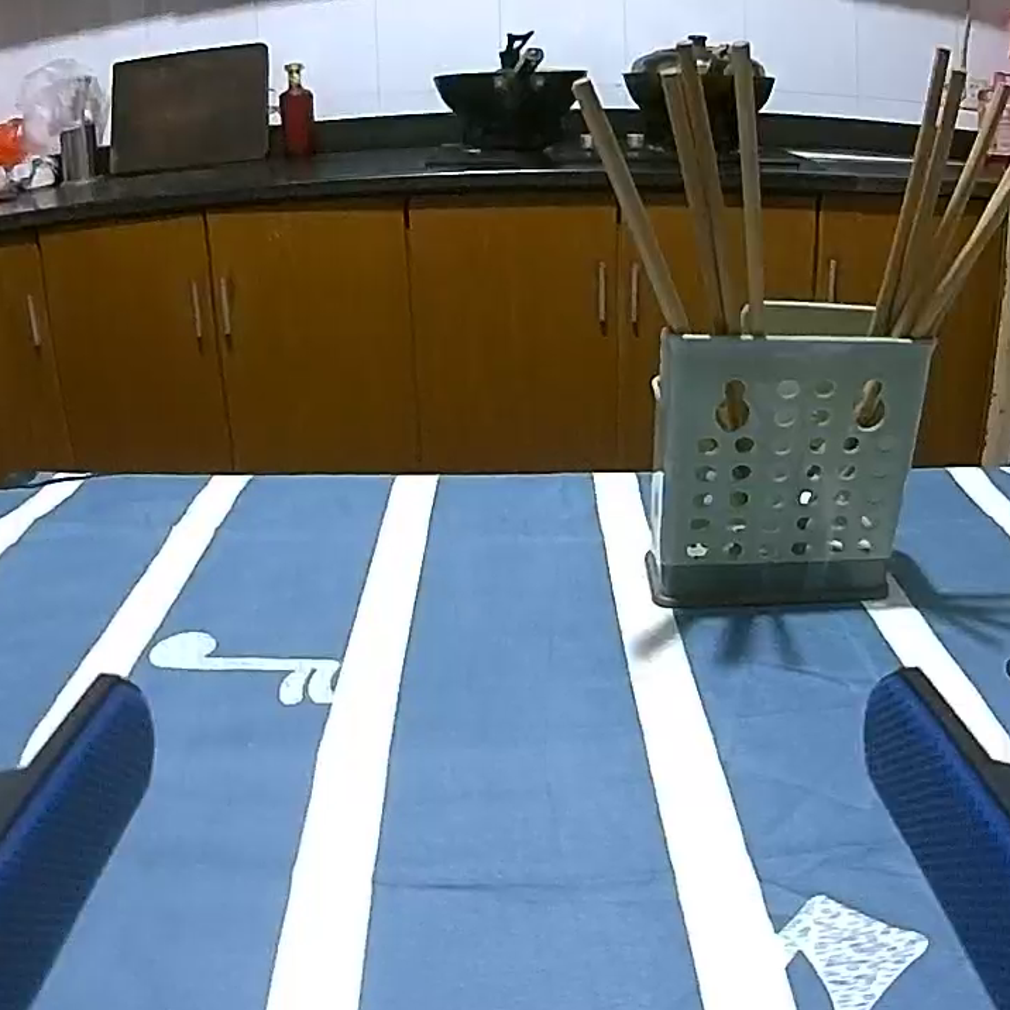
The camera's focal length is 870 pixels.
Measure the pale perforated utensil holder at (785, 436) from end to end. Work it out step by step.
Real size ≈ 15.5 cm
Edges: (783, 603), (799, 302)
Apparent size = √((799 - 783)² + (603 - 302)²) = 301 px
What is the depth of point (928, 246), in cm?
35.6
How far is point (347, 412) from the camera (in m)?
1.65
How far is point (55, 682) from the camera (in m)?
0.36
